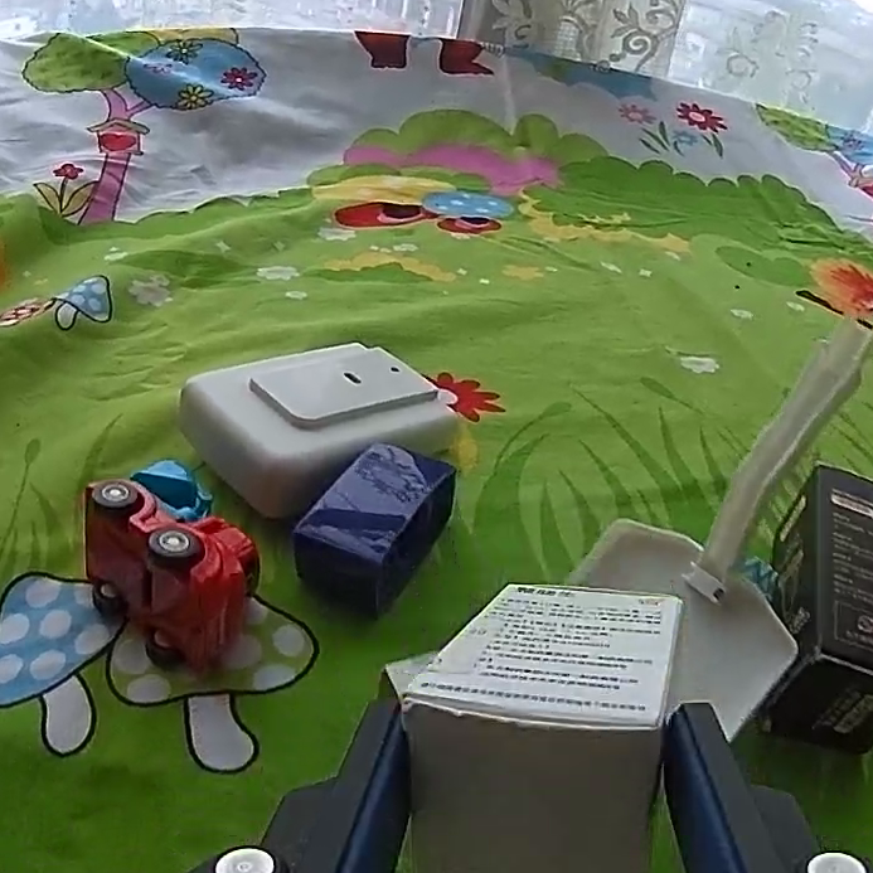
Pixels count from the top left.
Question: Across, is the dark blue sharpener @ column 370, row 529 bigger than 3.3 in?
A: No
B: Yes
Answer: A: No

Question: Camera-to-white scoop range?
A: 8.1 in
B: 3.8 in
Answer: A: 8.1 in

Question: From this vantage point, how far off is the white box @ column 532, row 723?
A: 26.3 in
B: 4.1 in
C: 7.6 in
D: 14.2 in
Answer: B: 4.1 in

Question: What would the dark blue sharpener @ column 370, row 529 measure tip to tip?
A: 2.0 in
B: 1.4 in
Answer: A: 2.0 in

